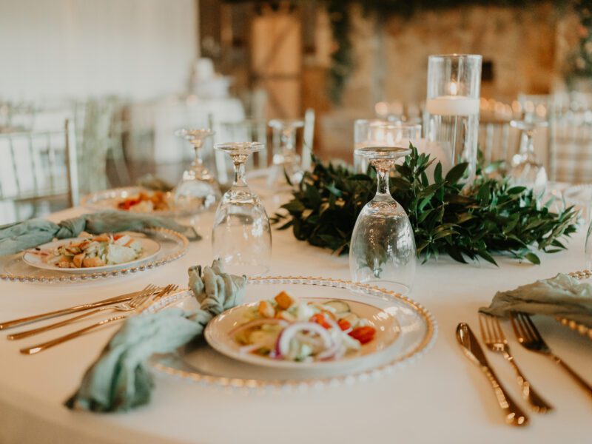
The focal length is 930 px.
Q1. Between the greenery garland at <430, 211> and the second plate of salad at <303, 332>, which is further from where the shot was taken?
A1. the greenery garland

